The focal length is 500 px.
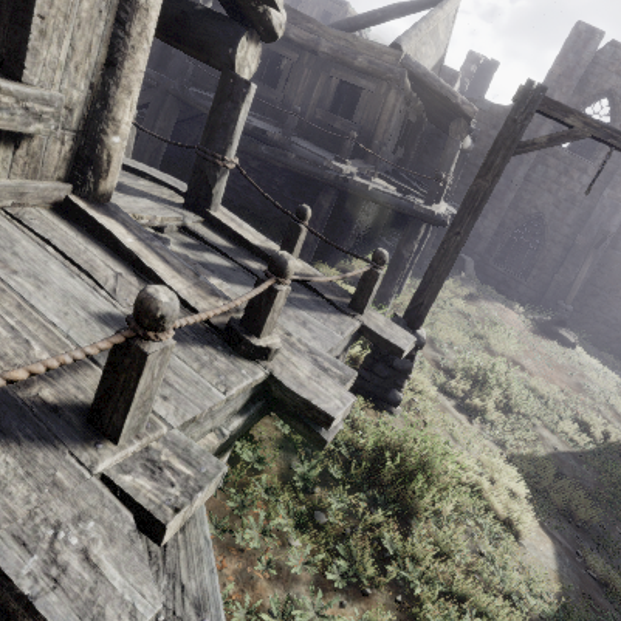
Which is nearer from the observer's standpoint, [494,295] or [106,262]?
[106,262]

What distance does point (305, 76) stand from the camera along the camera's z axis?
13283 mm

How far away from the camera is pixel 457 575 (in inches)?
171

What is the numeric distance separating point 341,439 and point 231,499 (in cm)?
161

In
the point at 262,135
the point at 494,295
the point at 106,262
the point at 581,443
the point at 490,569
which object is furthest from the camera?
the point at 494,295

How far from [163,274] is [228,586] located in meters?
2.31

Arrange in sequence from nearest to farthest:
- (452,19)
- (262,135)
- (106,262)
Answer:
1. (106,262)
2. (262,135)
3. (452,19)

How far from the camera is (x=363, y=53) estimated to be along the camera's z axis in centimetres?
1264

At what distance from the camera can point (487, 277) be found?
23240 millimetres

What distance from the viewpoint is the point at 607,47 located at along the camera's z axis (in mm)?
19707

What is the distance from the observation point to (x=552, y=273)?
2235 centimetres

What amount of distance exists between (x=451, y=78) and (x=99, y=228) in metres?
21.7

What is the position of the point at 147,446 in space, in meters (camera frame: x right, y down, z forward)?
(-0.78, 0.65, 2.55)

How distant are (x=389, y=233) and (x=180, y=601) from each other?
19872 mm

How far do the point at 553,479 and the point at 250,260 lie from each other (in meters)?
6.71

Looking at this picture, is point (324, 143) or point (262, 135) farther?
point (324, 143)

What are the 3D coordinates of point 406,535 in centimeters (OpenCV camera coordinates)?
(94, 211, 488)

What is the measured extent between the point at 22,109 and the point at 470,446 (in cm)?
693

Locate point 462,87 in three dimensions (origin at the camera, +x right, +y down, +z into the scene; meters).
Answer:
(9.18, -13.46, 28.04)

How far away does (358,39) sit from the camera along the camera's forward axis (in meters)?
12.6

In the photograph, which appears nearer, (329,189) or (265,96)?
(329,189)

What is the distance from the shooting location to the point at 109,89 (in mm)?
3975

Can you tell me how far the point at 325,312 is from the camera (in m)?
5.56
